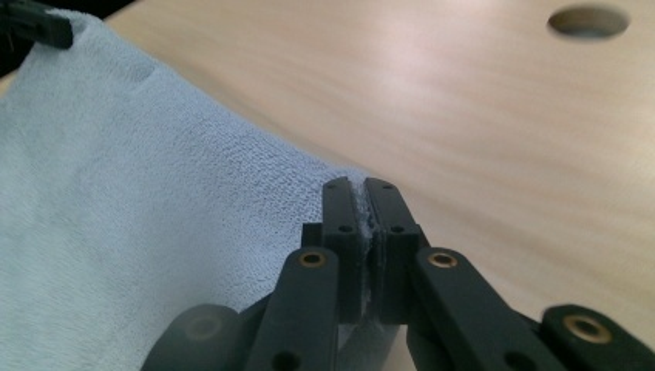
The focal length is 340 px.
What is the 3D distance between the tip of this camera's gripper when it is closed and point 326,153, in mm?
113

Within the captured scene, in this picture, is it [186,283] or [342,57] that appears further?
[342,57]

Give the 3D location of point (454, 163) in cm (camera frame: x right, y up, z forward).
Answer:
(7.4, 1.3, 19.3)

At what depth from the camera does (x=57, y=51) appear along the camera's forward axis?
0.844 ft

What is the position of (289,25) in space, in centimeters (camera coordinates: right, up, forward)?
(-3.7, 15.9, 33.4)

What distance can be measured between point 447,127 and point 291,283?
0.582 ft

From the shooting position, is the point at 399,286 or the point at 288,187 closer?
the point at 399,286

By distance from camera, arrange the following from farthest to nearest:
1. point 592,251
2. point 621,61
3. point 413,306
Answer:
point 621,61 > point 592,251 > point 413,306

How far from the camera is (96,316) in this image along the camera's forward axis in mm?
170

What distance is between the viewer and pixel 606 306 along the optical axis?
13.7 centimetres

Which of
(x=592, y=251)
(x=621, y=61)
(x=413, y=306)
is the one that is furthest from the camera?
(x=621, y=61)

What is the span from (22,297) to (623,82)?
36.7 cm

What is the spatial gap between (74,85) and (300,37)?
18.7 centimetres

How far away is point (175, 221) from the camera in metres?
0.184

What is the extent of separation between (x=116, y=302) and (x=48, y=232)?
78 millimetres

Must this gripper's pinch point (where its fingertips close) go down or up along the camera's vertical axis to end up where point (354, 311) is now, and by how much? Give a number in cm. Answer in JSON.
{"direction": "down", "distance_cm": 2.4}

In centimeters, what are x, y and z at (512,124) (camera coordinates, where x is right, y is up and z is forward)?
(11.0, 3.6, 19.9)

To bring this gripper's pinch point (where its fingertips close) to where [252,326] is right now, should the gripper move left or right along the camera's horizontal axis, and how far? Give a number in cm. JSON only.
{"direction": "left", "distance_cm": 2.2}

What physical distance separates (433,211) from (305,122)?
0.371ft

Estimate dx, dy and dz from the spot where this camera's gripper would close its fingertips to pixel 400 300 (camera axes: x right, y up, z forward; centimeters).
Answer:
(0.9, -2.1, -3.3)

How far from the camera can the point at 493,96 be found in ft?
0.706

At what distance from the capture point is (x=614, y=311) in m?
0.136

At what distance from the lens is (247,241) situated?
164 mm

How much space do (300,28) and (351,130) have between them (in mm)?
155

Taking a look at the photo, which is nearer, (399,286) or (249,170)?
(399,286)

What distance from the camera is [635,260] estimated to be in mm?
143

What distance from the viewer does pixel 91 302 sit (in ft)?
0.575
